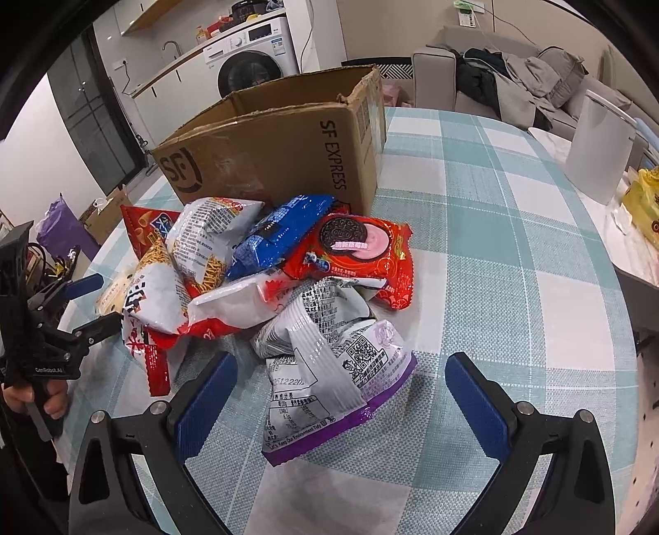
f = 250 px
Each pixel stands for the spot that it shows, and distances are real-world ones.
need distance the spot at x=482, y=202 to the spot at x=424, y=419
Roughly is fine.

19 centimetres

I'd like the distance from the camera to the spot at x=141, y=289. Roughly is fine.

12 centimetres

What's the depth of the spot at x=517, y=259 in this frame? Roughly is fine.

16 centimetres

